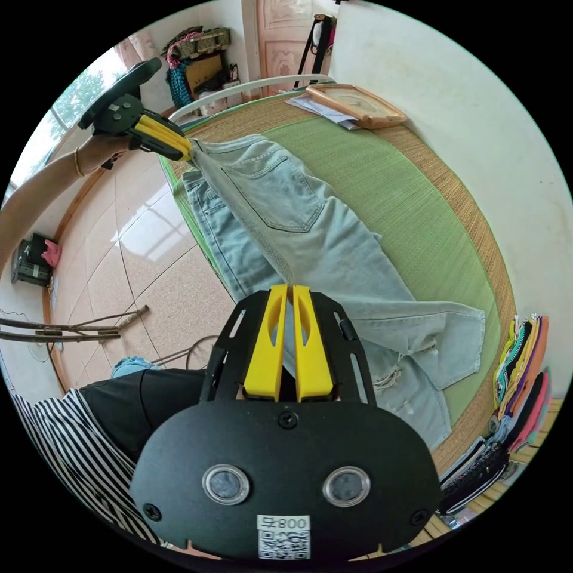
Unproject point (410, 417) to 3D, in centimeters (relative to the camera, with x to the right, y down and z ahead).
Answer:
(33.8, 35.0, 30.9)

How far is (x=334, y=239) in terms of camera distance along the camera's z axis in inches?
14.02

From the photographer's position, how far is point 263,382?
0.199 ft

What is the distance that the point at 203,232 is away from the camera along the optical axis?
1.202 ft

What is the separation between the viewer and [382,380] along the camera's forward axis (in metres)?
0.325

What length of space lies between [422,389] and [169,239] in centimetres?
157.5

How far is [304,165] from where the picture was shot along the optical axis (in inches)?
15.43

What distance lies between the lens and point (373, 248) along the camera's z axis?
0.353 meters

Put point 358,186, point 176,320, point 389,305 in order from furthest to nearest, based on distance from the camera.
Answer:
point 176,320 > point 358,186 > point 389,305

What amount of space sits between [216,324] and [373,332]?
88.7 cm

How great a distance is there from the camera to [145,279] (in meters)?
0.970

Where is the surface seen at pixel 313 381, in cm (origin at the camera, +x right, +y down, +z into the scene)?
(1.0, 3.7, 6.2)

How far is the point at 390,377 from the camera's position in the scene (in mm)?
328

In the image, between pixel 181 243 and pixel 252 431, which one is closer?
pixel 252 431

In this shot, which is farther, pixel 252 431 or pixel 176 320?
pixel 176 320

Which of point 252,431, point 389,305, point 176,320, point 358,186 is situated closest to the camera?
point 252,431

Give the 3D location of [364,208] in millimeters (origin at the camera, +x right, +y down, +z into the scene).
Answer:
(216, -236, 417)

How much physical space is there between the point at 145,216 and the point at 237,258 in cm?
143.8

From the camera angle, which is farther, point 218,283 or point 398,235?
point 218,283

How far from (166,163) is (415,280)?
0.911 metres

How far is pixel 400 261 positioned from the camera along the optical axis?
0.399 meters

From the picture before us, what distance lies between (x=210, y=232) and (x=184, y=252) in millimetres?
843

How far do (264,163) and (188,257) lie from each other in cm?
88.0
